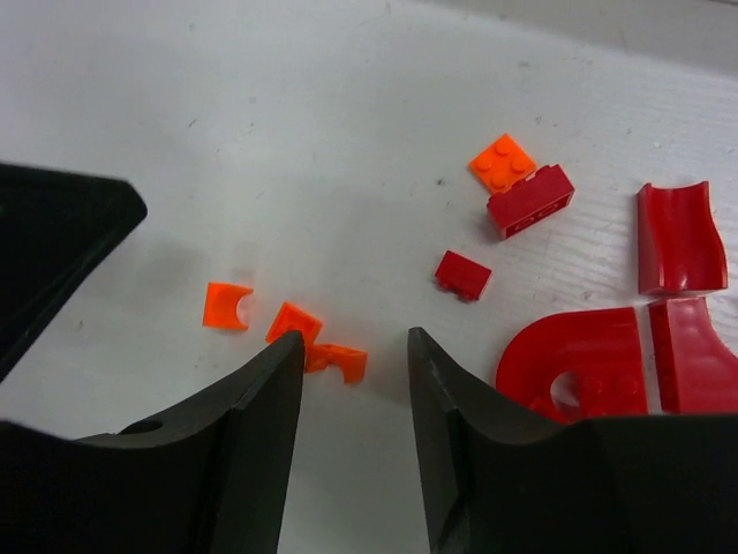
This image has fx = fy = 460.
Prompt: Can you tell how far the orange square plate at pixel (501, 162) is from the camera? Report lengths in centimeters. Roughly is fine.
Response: 15 cm

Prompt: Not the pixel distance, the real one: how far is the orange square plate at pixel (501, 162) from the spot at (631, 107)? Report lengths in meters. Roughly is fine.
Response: 0.04 m

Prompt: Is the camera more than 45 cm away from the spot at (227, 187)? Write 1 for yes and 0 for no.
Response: 0

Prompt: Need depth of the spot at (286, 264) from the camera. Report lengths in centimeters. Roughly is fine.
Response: 17 cm

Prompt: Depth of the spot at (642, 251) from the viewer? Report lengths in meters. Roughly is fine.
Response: 0.13 m

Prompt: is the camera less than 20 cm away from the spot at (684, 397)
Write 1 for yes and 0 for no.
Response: 1

